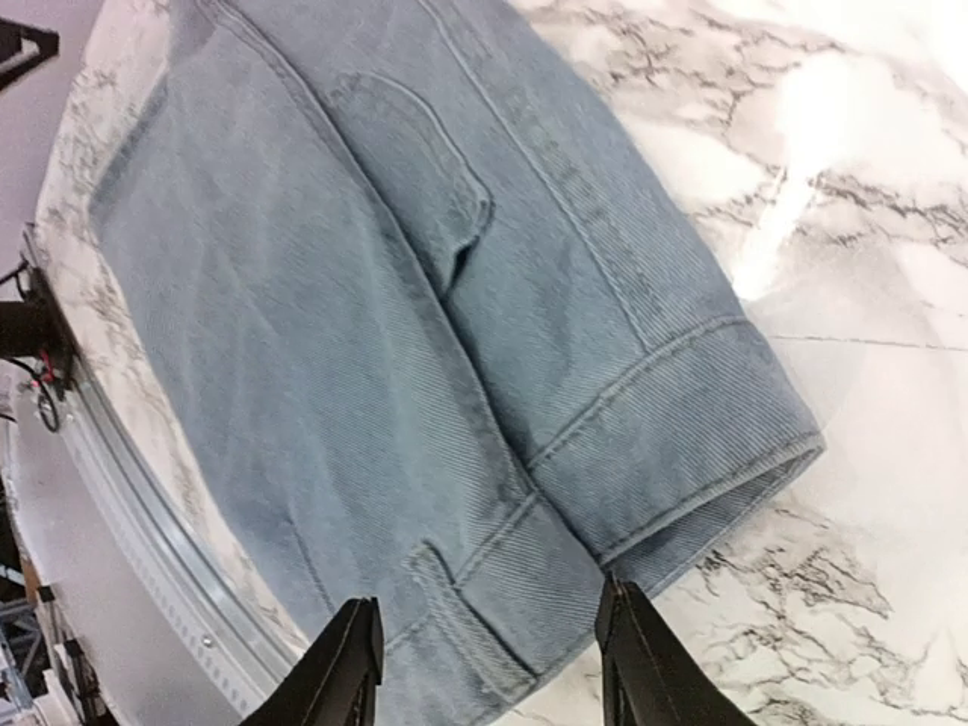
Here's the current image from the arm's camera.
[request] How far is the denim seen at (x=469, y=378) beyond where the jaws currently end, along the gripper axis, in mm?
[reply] Approx. 80 mm.
